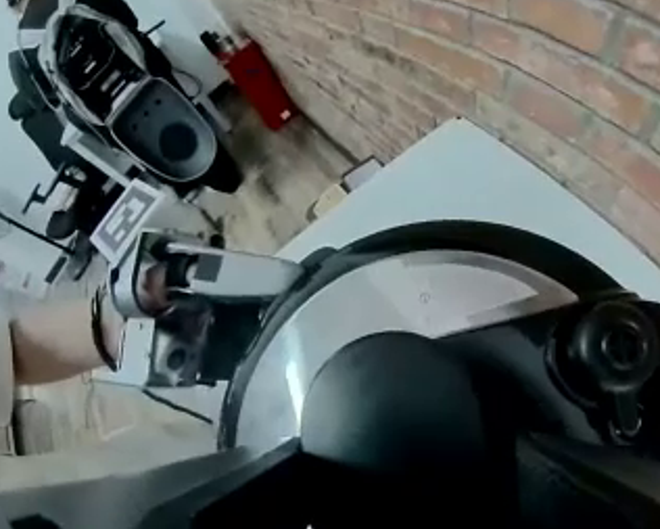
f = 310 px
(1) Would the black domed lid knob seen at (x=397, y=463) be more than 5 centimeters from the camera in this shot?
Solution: yep
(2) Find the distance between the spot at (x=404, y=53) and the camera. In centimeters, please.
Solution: 49.6
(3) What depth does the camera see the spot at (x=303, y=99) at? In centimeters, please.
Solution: 148.5
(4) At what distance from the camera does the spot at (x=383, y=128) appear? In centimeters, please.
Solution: 85.3
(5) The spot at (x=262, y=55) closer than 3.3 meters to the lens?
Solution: yep
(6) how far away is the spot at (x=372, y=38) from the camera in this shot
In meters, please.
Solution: 0.550
